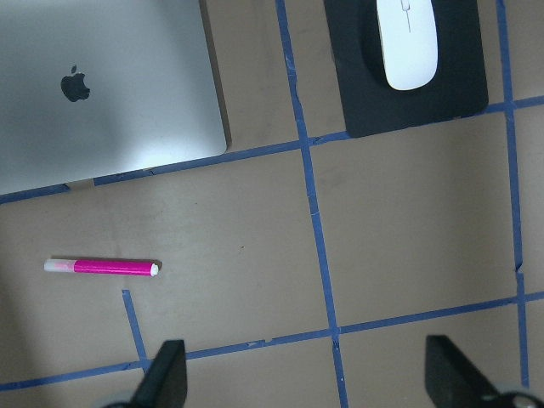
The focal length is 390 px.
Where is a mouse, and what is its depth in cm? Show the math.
Pixel: (406, 25)
Endpoints: (380, 45), (437, 45)
Size in pixels = 437 − 380 = 57 px
Actual size ≈ 6.2 cm
Depth = focal length × actual size / size in pixels = 390 × 6.2 / 57 = 42.4 cm
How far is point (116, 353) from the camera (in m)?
0.503
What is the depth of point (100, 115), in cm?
44.2
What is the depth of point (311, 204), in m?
0.470
